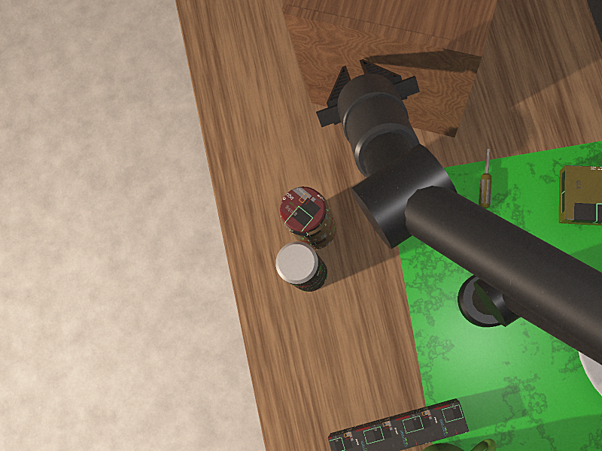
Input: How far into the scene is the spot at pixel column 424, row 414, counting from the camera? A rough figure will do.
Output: Roughly 797 mm
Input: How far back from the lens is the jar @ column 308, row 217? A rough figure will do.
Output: Roughly 759 mm
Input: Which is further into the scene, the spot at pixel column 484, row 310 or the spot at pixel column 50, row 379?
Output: The spot at pixel column 50, row 379
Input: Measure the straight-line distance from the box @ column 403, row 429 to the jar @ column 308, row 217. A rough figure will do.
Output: Roughly 301 mm
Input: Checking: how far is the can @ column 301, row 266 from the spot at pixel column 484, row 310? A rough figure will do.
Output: Roughly 235 mm
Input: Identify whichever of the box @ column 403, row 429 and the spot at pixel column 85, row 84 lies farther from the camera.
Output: The spot at pixel column 85, row 84
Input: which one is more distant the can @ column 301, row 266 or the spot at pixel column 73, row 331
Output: The spot at pixel column 73, row 331
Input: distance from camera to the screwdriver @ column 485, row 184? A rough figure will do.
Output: Roughly 867 mm
